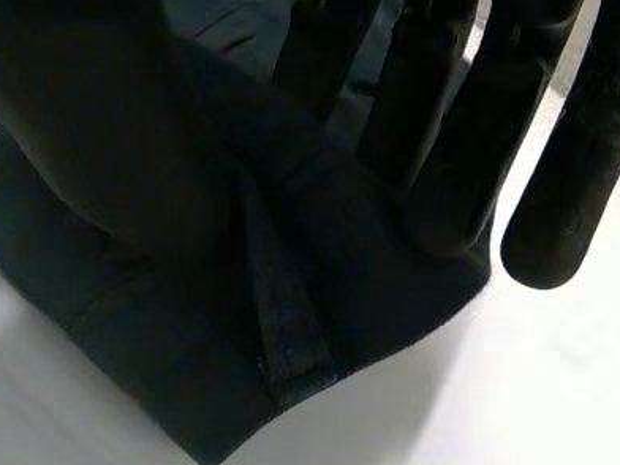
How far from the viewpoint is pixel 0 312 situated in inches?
5.14

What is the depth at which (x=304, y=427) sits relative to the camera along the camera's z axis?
0.489 feet

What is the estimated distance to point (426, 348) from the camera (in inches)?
7.53

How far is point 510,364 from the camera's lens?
20.6 cm

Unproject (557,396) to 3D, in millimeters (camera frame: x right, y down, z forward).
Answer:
(85, 56, 206)

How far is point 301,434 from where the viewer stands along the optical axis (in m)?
0.15

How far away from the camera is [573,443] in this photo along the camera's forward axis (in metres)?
0.19

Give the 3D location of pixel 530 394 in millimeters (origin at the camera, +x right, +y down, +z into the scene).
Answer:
(73, 54, 200)

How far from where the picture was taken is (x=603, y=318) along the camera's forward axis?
10.25 inches

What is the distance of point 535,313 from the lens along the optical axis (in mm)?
235

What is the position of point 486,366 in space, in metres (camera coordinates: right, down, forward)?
(0.058, 0.044, 0.199)

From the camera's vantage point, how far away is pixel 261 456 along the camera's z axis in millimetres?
138
